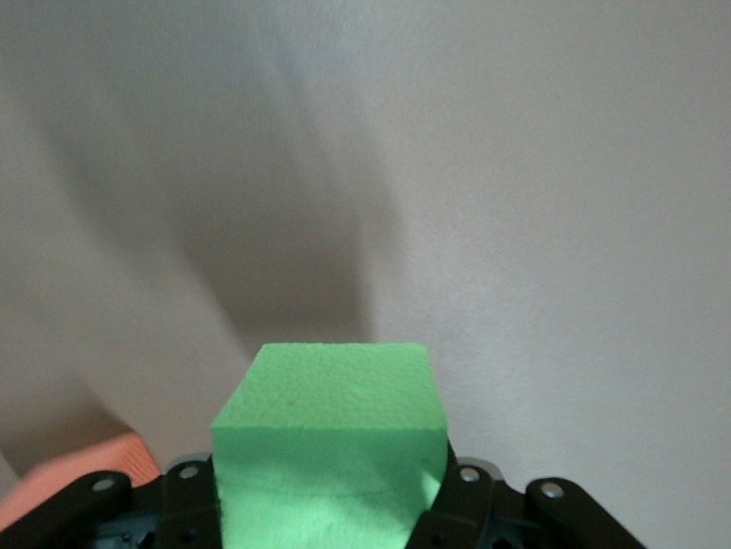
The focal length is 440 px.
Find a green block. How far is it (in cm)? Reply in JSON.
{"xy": [331, 431], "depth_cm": 10.8}
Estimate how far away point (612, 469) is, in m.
0.257
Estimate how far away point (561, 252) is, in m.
0.222
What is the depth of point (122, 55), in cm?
19.3
